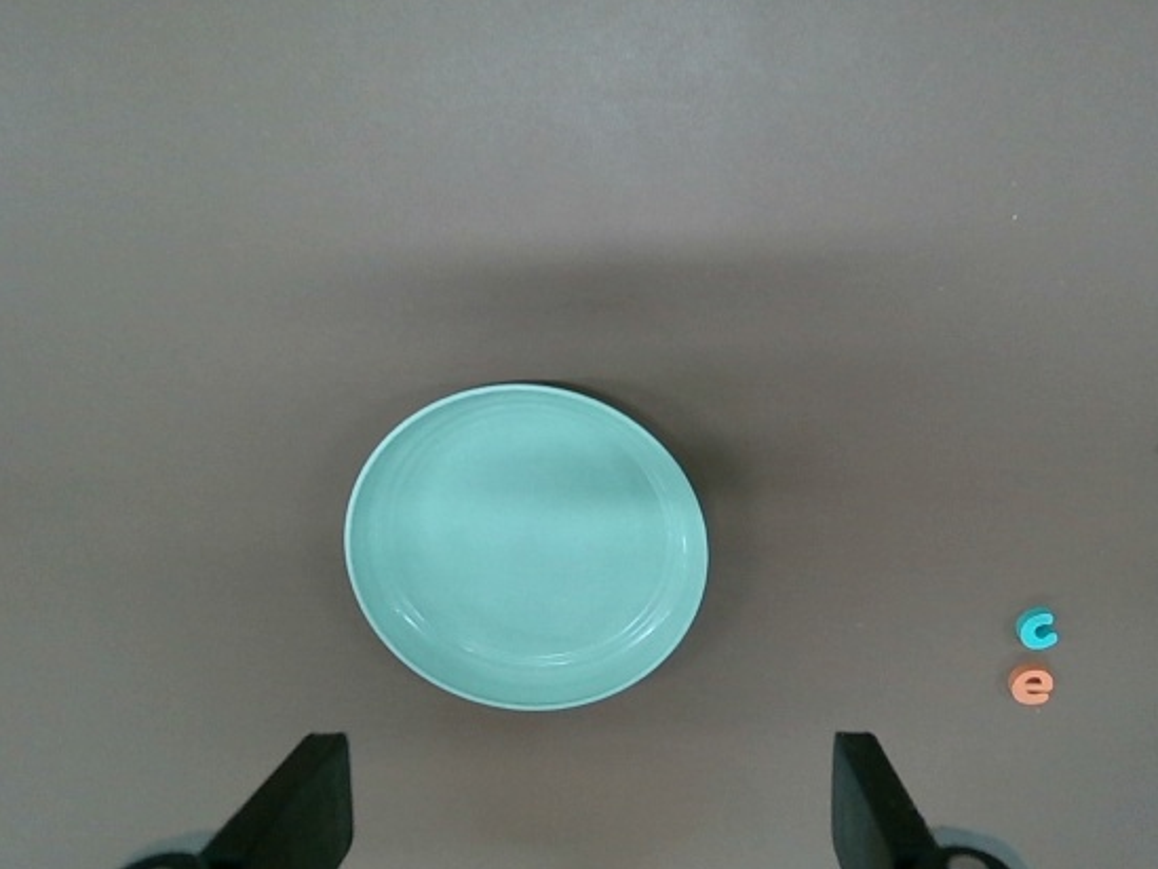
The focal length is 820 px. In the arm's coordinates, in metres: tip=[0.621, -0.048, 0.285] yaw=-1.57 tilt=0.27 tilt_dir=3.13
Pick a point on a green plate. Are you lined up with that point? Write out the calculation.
Green plate: at (528, 547)
Where the gripper would land: (626, 364)
Error right in the picture ~ -0.059 m
Error up in the picture ~ -0.105 m
Picture right, in the arm's axes = (cos(yaw), sin(yaw)) = (cos(-1.57), sin(-1.57)) = (0.001, -1.000)
Picture up, in the arm's axes = (-sin(yaw), cos(yaw)) = (1.000, 0.001)
Move = error right * picture right + error up * picture up = -0.059 * (0.001, -1.000) + (-0.105) * (1.000, 0.001) = (-0.105, 0.059) m
Goal = tip + move = (0.621, -0.048) + (-0.105, 0.059) = (0.516, 0.011) m
Distance to move = sqrt((-0.105)**2 + 0.059**2) = 0.120 m
Lined up (within 0.02 m)? 0.120 >= 0.02, so no
